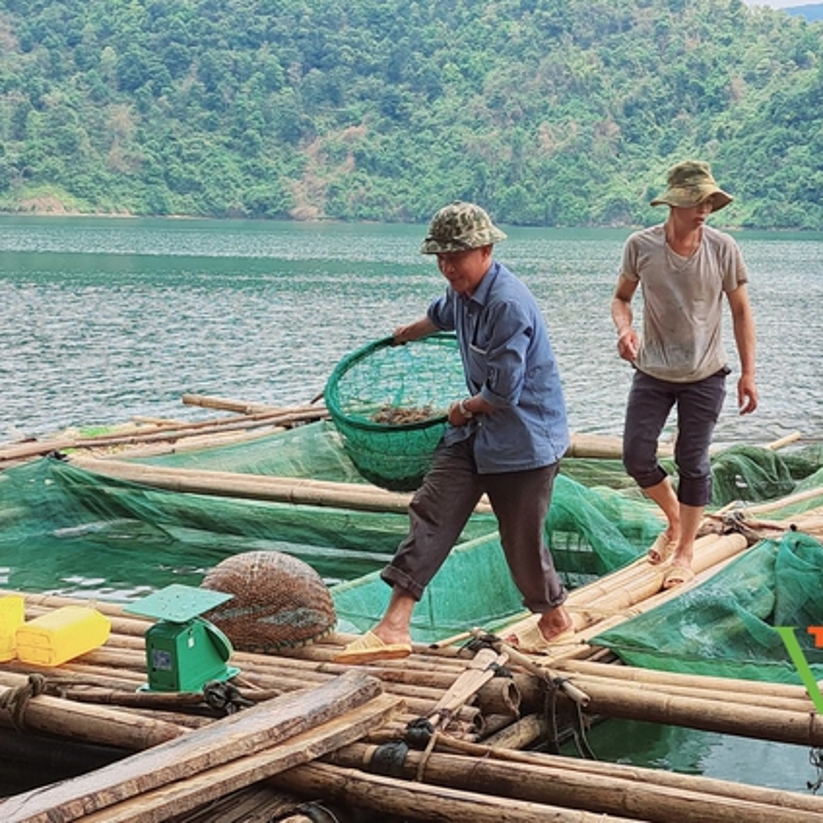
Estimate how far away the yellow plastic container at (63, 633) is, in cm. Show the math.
Edges: (16, 657), (109, 618)
Actual size ~ 32.0 cm
Size in the image = sqrt((109 - 16)**2 + (657 - 618)**2) = 101 px
Focal length ~ 1380 px
Distance = focal length * actual size / size in the image = 1380 * 32.0 / 101 = 437.2 cm
